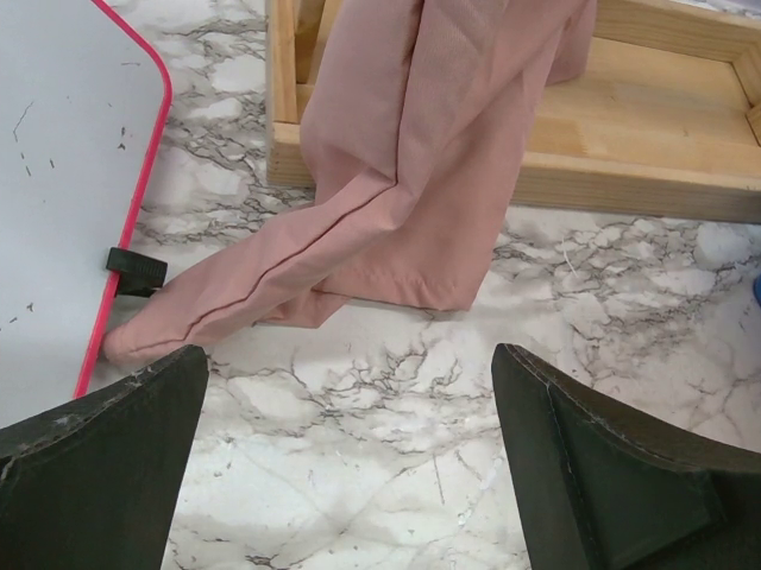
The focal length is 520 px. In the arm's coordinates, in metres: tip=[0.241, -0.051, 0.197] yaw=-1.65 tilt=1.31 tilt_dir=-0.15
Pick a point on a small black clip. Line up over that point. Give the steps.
Small black clip: at (139, 267)
Spot straight below the gripper: (280, 446)
Offset right in the image ≈ -0.089 m
Offset up in the image ≈ 0.086 m
Image right, in the arm's axes = (cos(yaw), sin(yaw)) = (cos(-1.65), sin(-1.65)) = (-0.079, -0.997)
Image up, in the arm's axes = (-sin(yaw), cos(yaw)) = (0.997, -0.079)
Move = offset right × image right + offset up × image up = -0.089 × (-0.079, -0.997) + 0.086 × (0.997, -0.079) = (0.093, 0.082) m
New position = tip + move = (0.241, -0.051) + (0.093, 0.082) = (0.334, 0.031) m
Distance to move = √(0.093² + 0.082²) = 0.124 m
Lined up already (within 0.02 m)? 0.124 ≥ 0.02, so no
